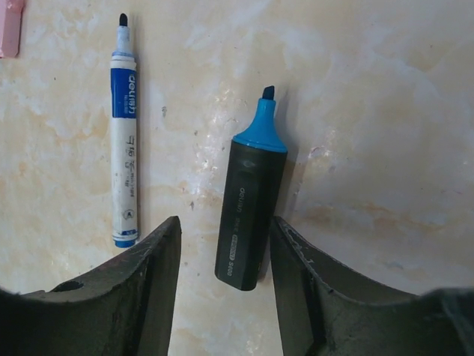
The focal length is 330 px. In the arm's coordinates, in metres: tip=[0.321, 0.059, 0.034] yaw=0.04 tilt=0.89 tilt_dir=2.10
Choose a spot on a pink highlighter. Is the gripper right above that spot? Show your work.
Pink highlighter: at (10, 34)
Going straight down, the gripper lands at: (234, 219)
Error right in the picture ≈ -0.200 m
Error up in the picture ≈ 0.118 m
Picture right, in the arm's axes = (cos(yaw), sin(yaw)) = (cos(0.04), sin(0.04)) = (0.999, 0.040)
Picture up, in the arm's axes = (-sin(yaw), cos(yaw)) = (-0.040, 0.999)
Move = error right · picture right + error up · picture up = -0.200 · (0.999, 0.040) + 0.118 · (-0.040, 0.999) = (-0.205, 0.110) m
New position = tip + move = (0.321, 0.059) + (-0.205, 0.110) = (0.116, 0.169) m
Distance to move = √((-0.205)² + 0.110²) = 0.233 m
Lined up (within 0.02 m)? 0.233 ≥ 0.02, so no
